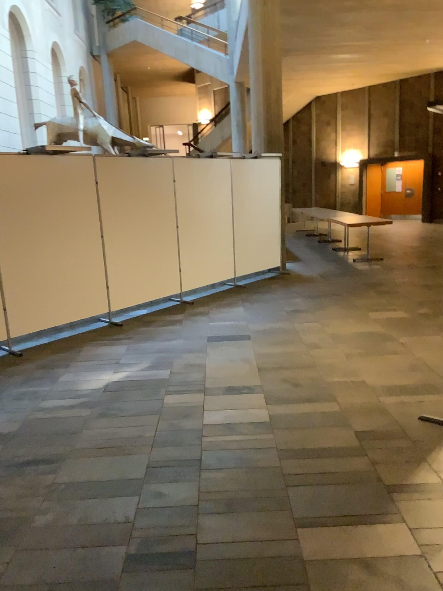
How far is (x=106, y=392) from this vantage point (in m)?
3.82

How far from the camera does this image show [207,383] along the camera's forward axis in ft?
13.0

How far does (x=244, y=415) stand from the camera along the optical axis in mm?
3350

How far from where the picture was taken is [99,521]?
91.9 inches

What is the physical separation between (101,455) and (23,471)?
440 millimetres

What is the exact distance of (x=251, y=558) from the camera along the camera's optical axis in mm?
2061

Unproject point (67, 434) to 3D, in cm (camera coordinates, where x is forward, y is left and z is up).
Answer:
(320, 100, -94)

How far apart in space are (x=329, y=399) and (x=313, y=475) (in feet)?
3.20

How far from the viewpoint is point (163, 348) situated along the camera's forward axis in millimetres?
4852

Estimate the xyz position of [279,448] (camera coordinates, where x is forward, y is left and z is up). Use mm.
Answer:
(2912, -348, -942)

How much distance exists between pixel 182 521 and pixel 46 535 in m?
0.63

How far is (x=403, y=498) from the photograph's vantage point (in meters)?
2.40

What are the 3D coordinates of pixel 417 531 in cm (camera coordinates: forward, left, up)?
(218, -87, -107)

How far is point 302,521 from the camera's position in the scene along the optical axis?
2.27 metres

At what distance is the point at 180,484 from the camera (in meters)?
2.60
